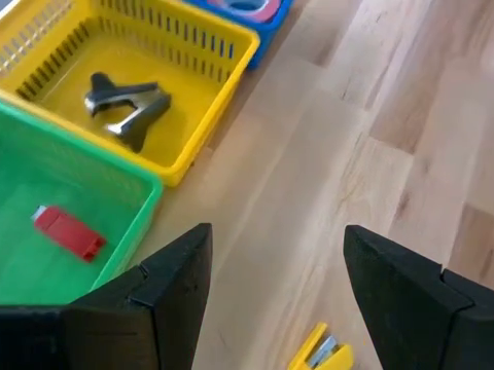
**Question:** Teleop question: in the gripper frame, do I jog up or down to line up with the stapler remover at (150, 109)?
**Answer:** up

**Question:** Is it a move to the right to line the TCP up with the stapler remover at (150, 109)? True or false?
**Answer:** false

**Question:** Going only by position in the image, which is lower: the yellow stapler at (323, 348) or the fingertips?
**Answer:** the yellow stapler at (323, 348)

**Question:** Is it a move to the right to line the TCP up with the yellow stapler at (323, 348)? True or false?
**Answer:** true

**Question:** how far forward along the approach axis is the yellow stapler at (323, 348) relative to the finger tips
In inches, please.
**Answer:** 2.1 in

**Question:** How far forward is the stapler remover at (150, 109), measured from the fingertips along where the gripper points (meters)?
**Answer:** 0.143 m

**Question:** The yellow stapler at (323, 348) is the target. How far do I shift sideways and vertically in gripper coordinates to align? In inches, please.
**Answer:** 1.3 in to the right and 3.9 in down

